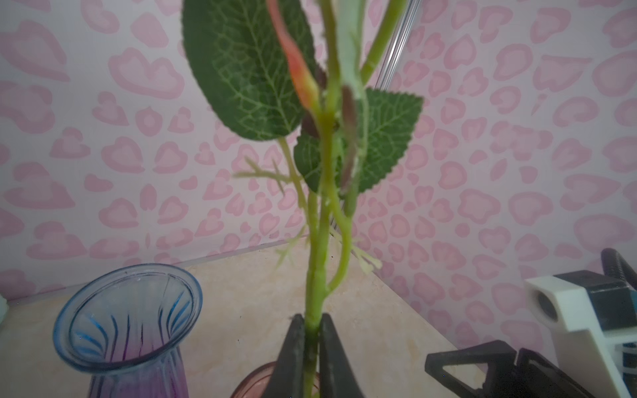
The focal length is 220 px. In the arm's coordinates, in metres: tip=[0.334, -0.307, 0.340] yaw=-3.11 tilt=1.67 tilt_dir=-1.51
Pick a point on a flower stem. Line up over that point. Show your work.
Flower stem: at (318, 241)
Going straight down, the gripper lands at: (311, 324)
Offset right in the image ≈ -0.009 m, ignoring height (the point only appears right of the landing spot because of the viewpoint)
Offset up in the image ≈ -0.002 m
Image right, in the arm's axes = (cos(yaw), sin(yaw)) = (cos(-3.11), sin(-3.11)) = (-1.000, -0.032)
Image up, in the arm's axes = (-sin(yaw), cos(yaw)) = (0.032, -1.000)
Move = offset right × image right + offset up × image up = -0.009 × (-1.000, -0.032) + (-0.002) × (0.032, -1.000) = (0.009, 0.002) m
Goal = tip + move = (0.334, -0.307) + (0.009, 0.002) = (0.343, -0.305) m
Length of the move = √(0.009² + 0.002²) = 0.009 m
Lined up before moving (within 0.02 m)? 0.009 < 0.02, so yes
